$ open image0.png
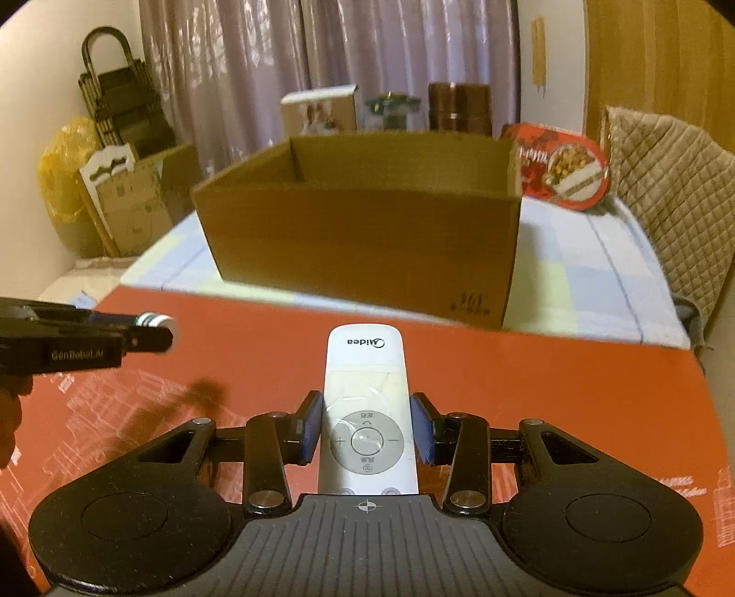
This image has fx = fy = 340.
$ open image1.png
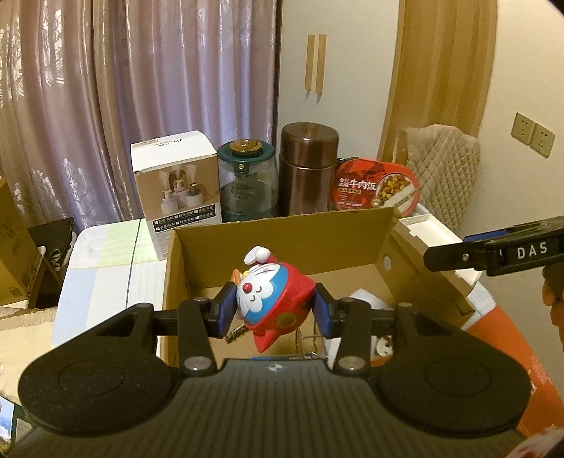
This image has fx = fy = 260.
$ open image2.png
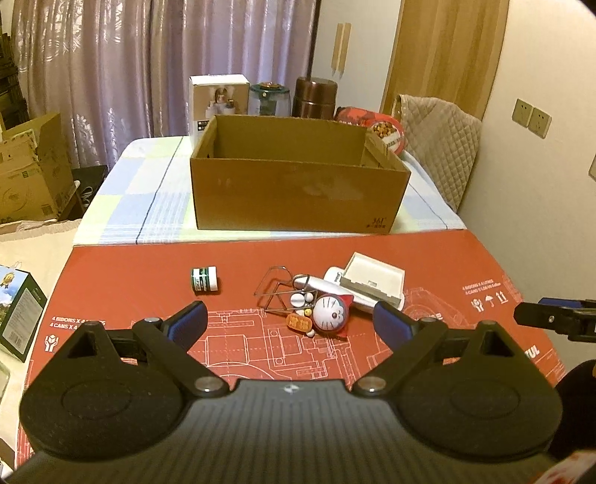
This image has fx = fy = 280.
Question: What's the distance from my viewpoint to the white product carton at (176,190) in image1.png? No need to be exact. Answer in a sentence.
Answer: I'd say 15 inches.

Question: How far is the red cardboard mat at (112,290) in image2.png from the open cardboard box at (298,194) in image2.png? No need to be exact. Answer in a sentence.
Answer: The distance is about 12 inches.

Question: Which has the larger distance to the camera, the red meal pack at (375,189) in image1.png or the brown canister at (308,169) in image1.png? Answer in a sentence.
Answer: The red meal pack is farther.

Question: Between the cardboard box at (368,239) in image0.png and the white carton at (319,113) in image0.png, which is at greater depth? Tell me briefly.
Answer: The white carton, by depth.

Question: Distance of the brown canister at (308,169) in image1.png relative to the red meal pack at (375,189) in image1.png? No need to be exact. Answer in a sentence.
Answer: The distance is about 7 inches.

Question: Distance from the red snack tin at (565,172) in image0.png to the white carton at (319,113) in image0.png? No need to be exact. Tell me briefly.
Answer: Roughly 17 inches in a straight line.

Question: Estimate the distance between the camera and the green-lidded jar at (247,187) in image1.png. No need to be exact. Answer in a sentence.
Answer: It's about 17 inches away.

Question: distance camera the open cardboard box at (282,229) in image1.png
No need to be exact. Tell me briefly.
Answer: About 14 inches.

